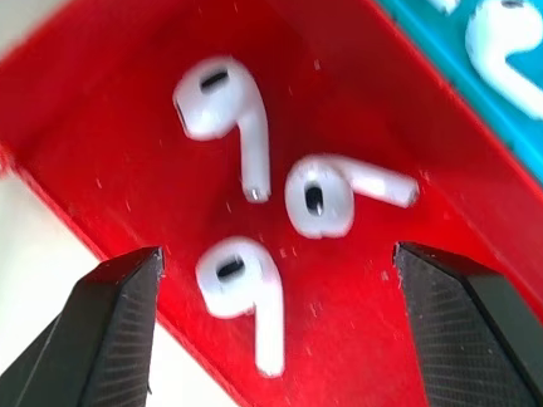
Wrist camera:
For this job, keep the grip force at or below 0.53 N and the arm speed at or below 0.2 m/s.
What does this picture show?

It shows white wireless earbuds lying in a red tray, with a dark gripper finger on each side of the view.

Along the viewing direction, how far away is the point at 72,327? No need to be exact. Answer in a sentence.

That's 3 in.

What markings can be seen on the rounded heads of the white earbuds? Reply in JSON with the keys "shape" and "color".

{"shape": "oval", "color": "black"}

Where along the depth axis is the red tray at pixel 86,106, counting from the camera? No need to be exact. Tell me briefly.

5 in, roughly.

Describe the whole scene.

Three white earbuds with stems lie spread out in a red container, seen from above between two dark gripper fingers. A teal container in the upper right corner holds more white earbud pieces, partly cut off by the edge of the photo. A pale surface shows at the left.

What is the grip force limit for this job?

The grip force limit is 0.53 N.

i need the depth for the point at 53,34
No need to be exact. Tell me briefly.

Looks like 4 in.

